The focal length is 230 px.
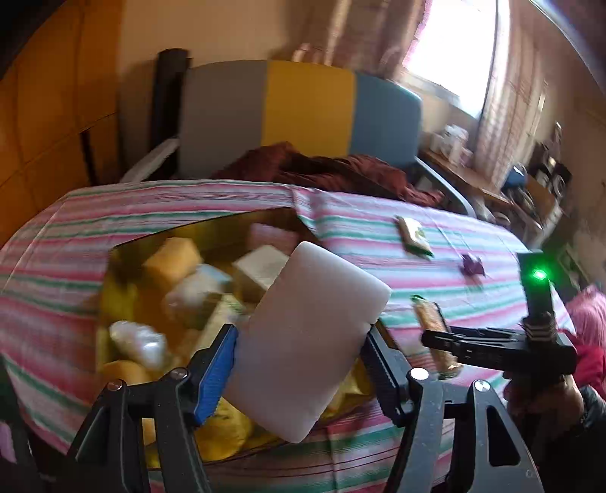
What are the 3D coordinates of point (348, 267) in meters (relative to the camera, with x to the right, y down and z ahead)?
(0.026, 0.001, 0.116)

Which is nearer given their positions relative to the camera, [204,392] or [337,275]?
[204,392]

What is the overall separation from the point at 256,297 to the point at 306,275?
0.428 ft

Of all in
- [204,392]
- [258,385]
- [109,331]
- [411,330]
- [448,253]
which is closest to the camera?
[204,392]

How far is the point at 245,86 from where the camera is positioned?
2.389 ft

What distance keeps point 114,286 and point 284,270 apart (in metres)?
0.248

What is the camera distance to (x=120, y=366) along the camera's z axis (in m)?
0.138

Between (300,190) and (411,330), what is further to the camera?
(300,190)

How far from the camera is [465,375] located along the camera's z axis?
0.223 meters

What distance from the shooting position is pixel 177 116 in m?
0.795

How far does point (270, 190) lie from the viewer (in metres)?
0.473

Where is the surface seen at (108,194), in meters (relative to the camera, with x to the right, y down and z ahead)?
(-0.485, -0.181, 0.429)

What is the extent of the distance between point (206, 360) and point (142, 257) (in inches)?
10.62

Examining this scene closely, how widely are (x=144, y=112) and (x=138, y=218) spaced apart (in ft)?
3.442

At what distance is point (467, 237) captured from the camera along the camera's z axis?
49.0cm

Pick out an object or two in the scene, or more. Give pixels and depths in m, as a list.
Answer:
- white sponge block [307, 338]: 0.106 m
- gold box [127, 247]: 0.254 m

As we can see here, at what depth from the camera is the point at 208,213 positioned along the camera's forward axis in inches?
15.53

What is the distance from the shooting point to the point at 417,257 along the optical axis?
38.8cm
